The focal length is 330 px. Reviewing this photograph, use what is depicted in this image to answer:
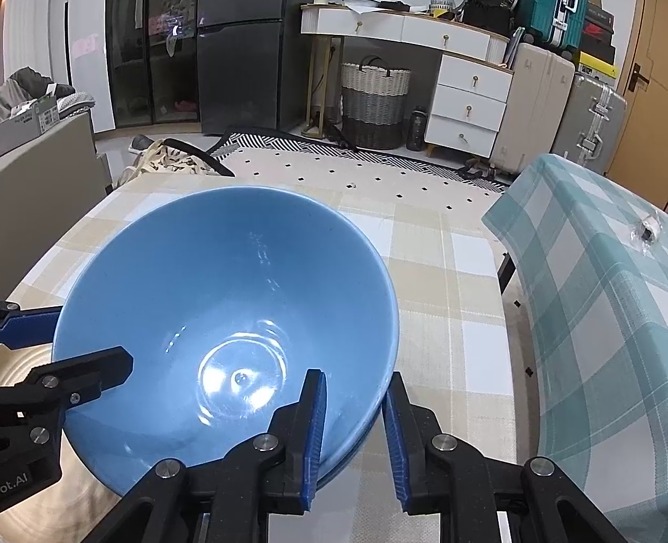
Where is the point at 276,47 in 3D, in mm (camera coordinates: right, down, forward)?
(-288, -1074, 1268)

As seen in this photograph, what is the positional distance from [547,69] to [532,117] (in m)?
0.271

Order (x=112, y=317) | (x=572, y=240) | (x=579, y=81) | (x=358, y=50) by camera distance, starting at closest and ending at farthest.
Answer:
(x=112, y=317), (x=572, y=240), (x=579, y=81), (x=358, y=50)

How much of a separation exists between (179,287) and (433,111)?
1.517 m

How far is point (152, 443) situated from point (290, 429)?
113mm

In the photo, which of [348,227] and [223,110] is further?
[223,110]

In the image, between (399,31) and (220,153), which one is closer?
(399,31)

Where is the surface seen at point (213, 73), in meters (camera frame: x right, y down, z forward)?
(-0.648, -1.062, 1.411)

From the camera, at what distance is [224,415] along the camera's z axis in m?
0.171

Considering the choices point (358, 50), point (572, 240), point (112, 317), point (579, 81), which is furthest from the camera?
point (358, 50)

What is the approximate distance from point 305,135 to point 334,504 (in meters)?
1.722

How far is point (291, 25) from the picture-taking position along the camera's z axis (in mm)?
1243

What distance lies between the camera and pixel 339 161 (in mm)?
1407

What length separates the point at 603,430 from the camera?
195mm

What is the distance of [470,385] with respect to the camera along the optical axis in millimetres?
234

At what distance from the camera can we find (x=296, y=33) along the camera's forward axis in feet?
4.313

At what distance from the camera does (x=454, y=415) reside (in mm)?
214

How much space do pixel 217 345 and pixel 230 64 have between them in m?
1.682

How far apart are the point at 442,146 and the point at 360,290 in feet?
5.266

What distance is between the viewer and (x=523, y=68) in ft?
3.532

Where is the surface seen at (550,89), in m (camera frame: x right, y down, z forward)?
(0.978, -0.880, 1.083)

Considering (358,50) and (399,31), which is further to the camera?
(358,50)

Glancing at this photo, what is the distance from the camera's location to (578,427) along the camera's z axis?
0.764ft
